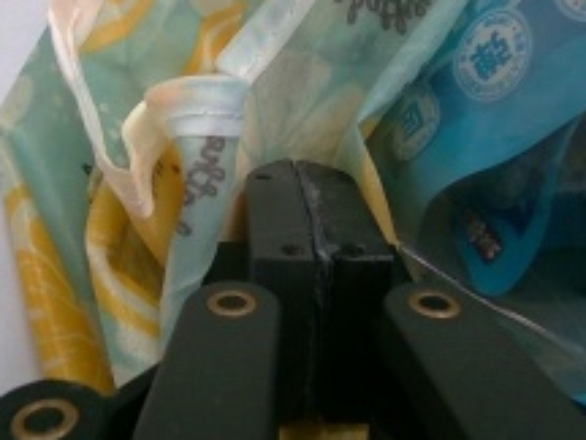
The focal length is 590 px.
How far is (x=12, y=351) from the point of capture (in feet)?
0.267

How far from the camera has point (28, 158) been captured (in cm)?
8.9

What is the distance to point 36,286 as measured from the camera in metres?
0.085

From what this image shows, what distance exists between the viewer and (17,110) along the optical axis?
0.300 feet

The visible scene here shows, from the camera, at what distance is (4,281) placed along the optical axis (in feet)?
0.276

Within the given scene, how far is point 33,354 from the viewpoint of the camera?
0.083 metres

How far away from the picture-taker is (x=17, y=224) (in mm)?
86

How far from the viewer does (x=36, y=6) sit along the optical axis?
0.328 ft

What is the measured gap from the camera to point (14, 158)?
89 millimetres
